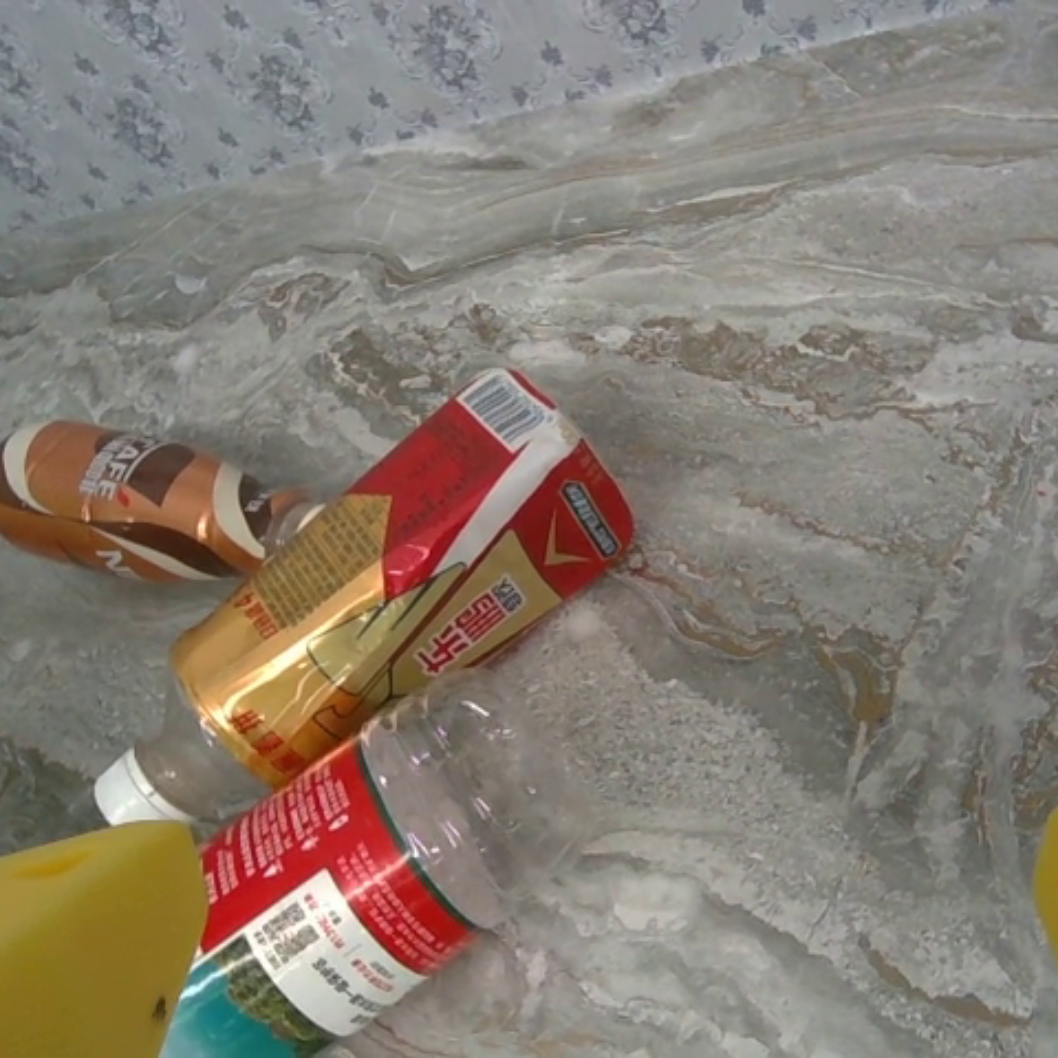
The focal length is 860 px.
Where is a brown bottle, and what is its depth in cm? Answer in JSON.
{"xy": [111, 503], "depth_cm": 32.2}
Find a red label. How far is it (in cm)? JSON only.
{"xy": [353, 871], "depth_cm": 20.5}
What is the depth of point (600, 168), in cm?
43.8
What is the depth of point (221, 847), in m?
0.220
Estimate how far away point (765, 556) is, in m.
0.285
